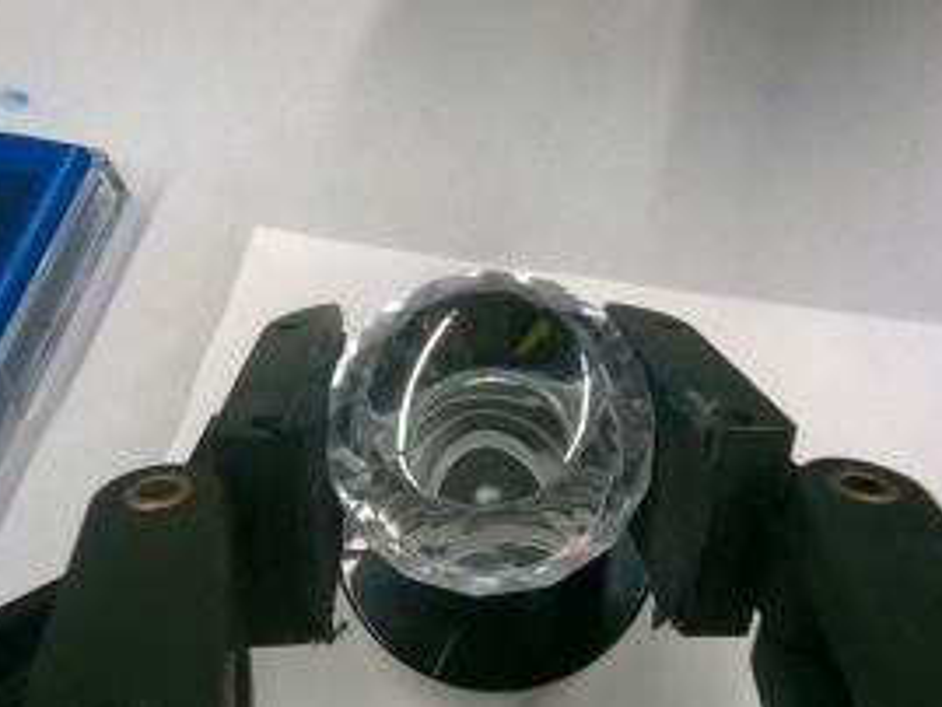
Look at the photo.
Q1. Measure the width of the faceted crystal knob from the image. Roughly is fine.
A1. About 4 cm.

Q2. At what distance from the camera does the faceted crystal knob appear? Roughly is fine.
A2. About 9 cm.

